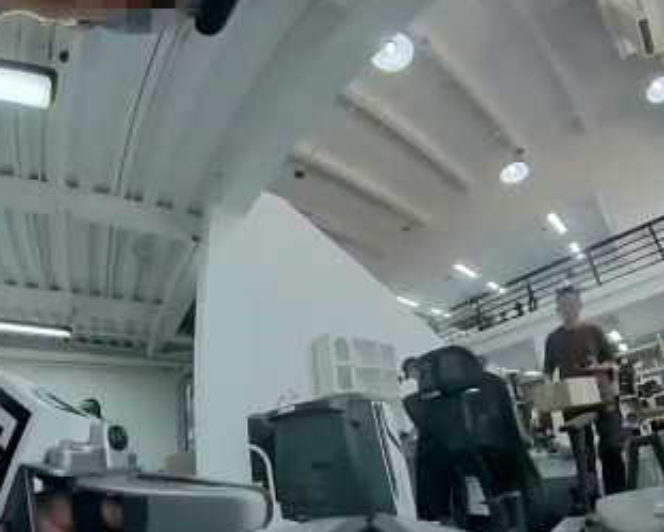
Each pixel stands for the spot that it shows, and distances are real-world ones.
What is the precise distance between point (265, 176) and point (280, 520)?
5.902 feet

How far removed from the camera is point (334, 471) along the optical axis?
1283 mm

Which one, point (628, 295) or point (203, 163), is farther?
point (628, 295)

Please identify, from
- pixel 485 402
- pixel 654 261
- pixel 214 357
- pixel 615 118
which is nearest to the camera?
pixel 485 402

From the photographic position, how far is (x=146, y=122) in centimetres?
185.3

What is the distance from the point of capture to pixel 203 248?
209.0 centimetres

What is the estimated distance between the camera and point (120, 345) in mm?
4138

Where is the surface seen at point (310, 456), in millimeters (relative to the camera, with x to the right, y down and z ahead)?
(-126, 898, 1370)

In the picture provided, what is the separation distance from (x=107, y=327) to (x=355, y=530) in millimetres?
4785

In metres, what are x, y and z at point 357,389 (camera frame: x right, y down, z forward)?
(0.228, 1.159, 2.881)

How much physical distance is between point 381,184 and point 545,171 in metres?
3.36

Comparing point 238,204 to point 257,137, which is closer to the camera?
point 257,137

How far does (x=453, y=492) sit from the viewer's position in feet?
3.23

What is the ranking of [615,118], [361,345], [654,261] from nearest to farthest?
[361,345], [654,261], [615,118]

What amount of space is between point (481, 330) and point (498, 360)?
2.311 feet

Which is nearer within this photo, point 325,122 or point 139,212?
point 139,212

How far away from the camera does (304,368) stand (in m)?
2.97

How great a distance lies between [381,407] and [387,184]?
234.83 inches

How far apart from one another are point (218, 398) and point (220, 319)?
447 millimetres

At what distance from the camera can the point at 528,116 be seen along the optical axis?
17.163 ft

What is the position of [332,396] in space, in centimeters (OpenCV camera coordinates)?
(-1.1, 64.3, 152.2)

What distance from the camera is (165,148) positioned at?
6.674ft

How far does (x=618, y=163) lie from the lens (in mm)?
4735
